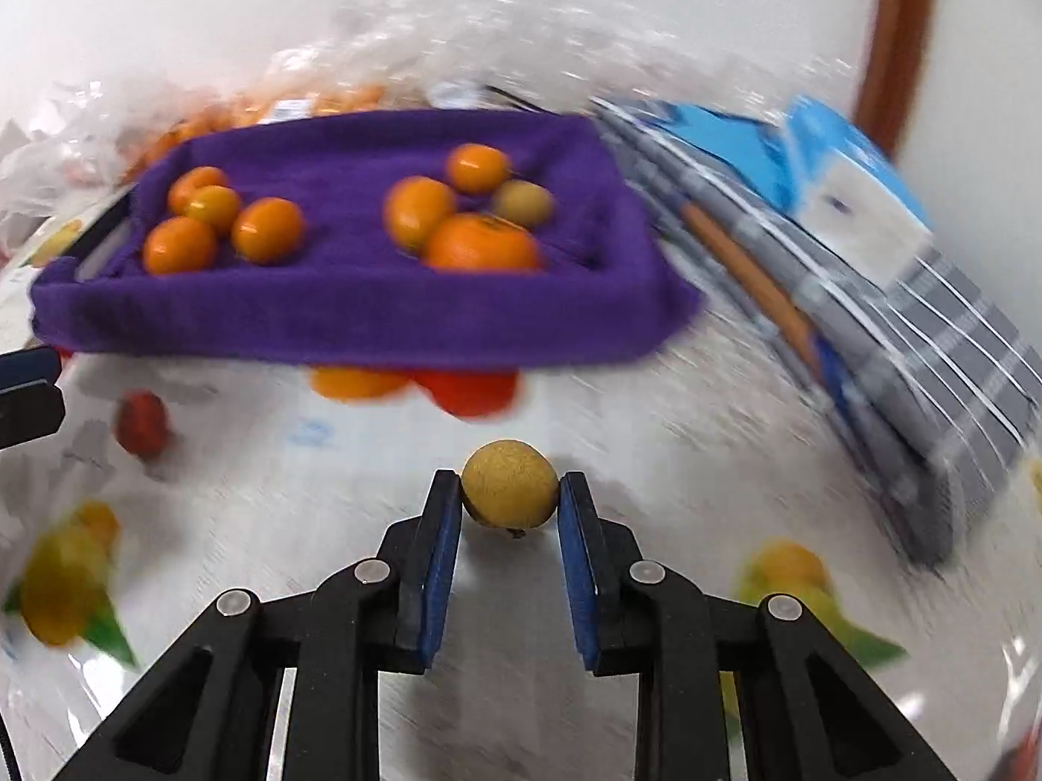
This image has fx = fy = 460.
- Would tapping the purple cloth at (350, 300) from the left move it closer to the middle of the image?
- yes
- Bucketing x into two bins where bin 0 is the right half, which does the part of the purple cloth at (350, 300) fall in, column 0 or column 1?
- column 1
